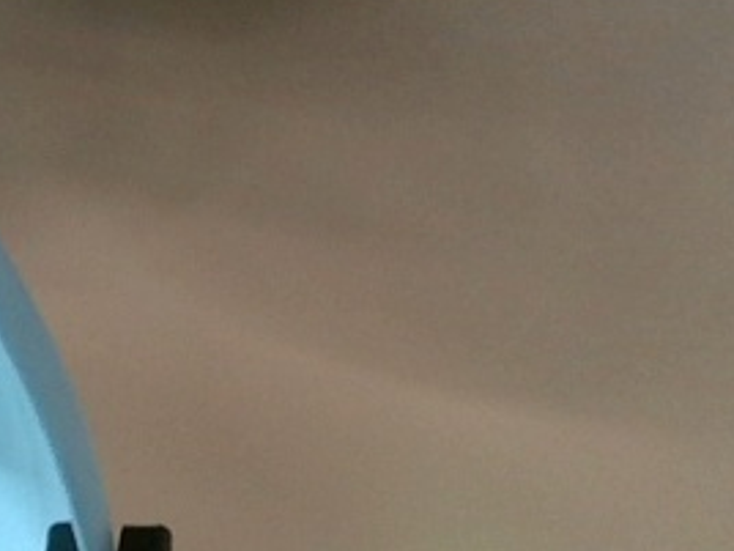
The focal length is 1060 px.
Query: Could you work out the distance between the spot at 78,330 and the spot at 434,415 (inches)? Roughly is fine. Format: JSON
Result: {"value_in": 5}
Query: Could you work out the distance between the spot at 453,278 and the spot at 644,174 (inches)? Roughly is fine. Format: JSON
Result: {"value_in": 3}
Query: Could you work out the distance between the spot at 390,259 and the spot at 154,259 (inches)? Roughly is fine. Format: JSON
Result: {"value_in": 3}
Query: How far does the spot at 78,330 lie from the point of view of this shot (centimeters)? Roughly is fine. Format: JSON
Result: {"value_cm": 39}
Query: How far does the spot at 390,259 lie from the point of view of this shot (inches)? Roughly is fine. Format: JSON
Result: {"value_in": 13}
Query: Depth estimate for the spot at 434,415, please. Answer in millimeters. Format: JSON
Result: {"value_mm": 387}
